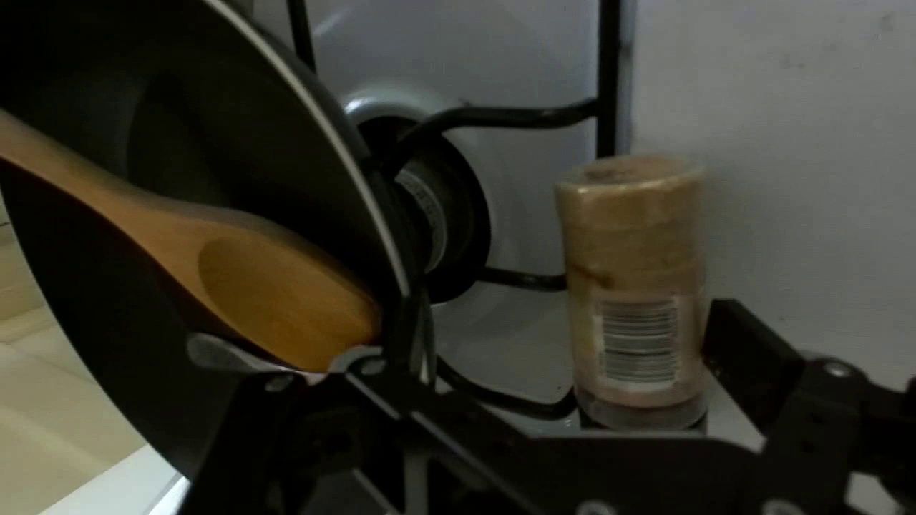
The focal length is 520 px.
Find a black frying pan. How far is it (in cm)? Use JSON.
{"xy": [179, 136], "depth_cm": 24.1}
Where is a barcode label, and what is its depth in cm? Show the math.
Location: (640, 342)
Edges: (601, 341), (678, 341)
Size in pixels = 678 − 601 = 77 px
Actual size ≈ 2.3 cm
Depth = focal length × actual size ÷ size in pixels = 520 × 2.3 ÷ 77 = 15.5 cm
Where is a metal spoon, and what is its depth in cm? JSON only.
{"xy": [222, 354], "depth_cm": 28.5}
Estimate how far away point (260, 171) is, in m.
0.229
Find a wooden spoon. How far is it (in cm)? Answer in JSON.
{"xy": [286, 292], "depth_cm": 21.2}
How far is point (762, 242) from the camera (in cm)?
17.9
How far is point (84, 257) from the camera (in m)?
0.278
